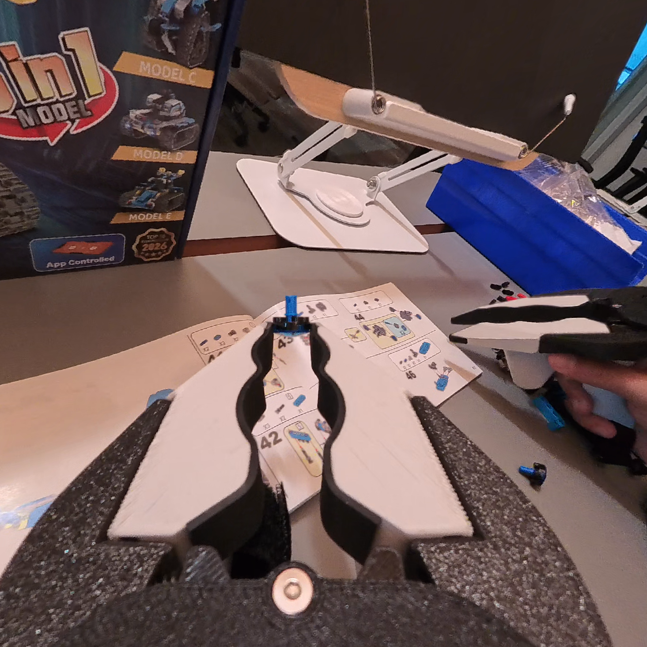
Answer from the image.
Q: How far back from the lens is pixel (x=175, y=0), in mm? Return JSON.
A: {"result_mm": 160}
Q: distance camera pixel (x=62, y=413)
(Unit: mm) Return JSON.
A: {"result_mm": 164}
Q: please estimate depth for pixel (x=328, y=25)
(Unit: mm) Return JSON.
A: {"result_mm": 247}
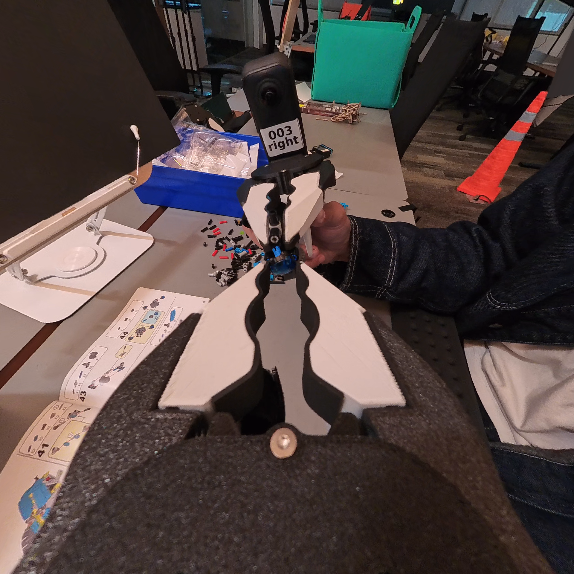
Q: How far back from the lens is pixel (x=250, y=427), in mm? Return JSON.
A: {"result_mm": 284}
Q: distance camera pixel (x=463, y=140)
(Unit: mm) Return JSON.
A: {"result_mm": 2889}
Q: please estimate depth for pixel (x=480, y=143)
(Unit: mm) Return JSON.
A: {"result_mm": 2855}
